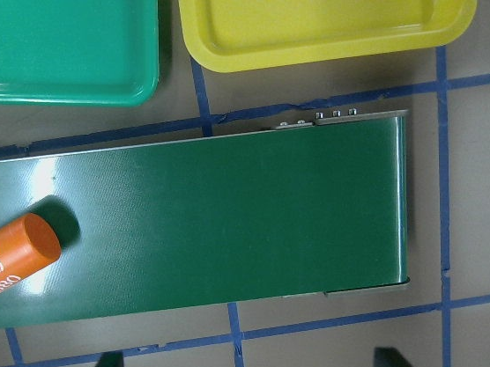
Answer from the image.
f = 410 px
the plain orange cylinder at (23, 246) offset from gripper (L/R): 17 centimeters left.
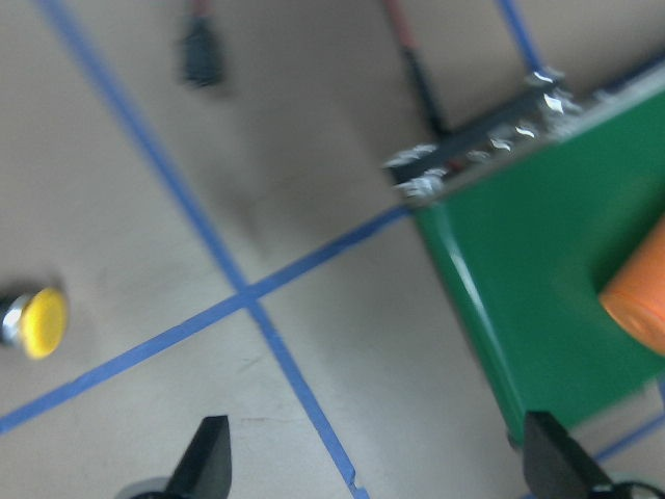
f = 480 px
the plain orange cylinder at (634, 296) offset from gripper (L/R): 15 centimeters right.
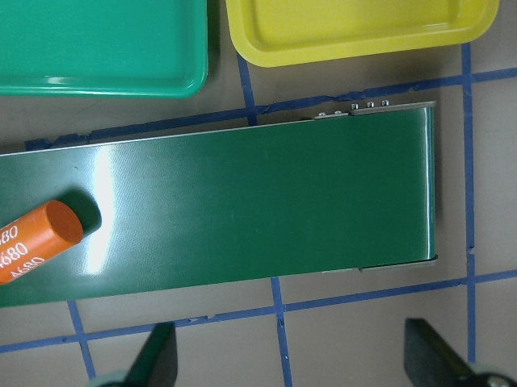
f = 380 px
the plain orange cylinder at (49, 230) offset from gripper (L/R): 20 centimeters left.
